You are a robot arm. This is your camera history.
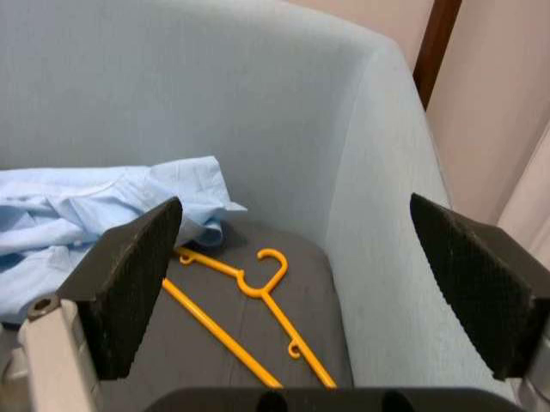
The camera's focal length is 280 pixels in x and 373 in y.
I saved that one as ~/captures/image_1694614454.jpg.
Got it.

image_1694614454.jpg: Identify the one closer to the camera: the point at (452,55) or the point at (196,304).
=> The point at (196,304) is closer.
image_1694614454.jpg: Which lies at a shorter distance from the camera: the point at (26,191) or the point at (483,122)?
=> The nearer one is the point at (26,191).
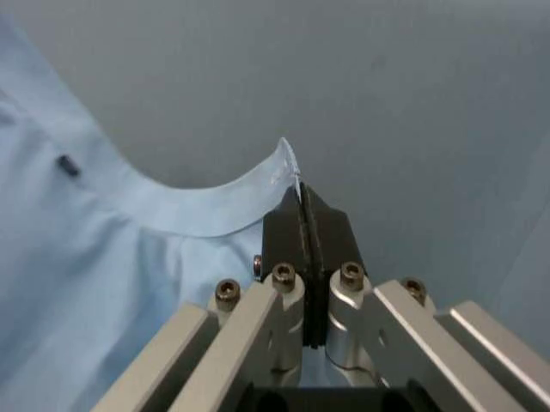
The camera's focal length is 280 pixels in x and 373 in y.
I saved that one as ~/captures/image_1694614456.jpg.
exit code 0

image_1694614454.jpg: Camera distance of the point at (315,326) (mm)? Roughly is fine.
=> It's about 457 mm away.
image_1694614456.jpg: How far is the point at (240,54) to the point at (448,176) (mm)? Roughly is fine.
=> Best guess: 333 mm.
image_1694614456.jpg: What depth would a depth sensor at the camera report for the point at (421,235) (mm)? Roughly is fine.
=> 419 mm.
